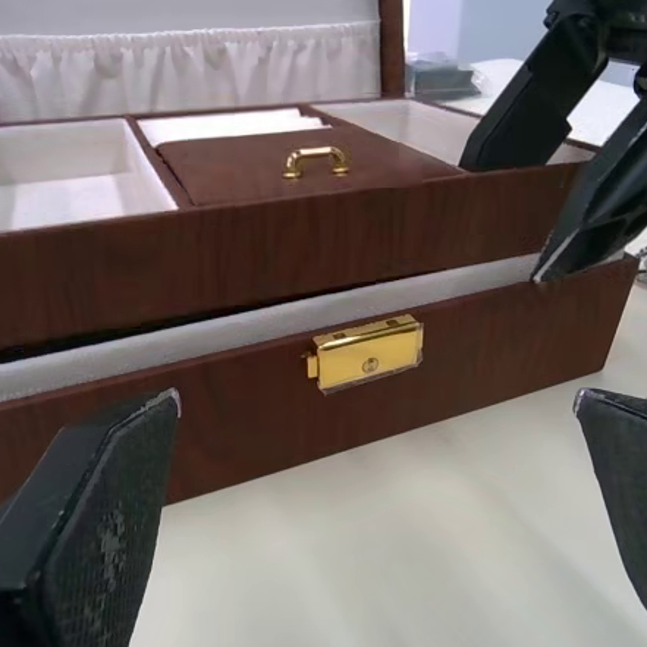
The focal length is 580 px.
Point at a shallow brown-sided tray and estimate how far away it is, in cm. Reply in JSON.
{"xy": [258, 418], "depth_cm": 17.1}
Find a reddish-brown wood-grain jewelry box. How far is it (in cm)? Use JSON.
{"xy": [112, 245], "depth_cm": 13.3}
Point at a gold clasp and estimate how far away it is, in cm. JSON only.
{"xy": [355, 355], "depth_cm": 16.5}
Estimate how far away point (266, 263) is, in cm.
15.2
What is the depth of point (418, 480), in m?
0.184
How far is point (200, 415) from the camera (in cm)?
16.2
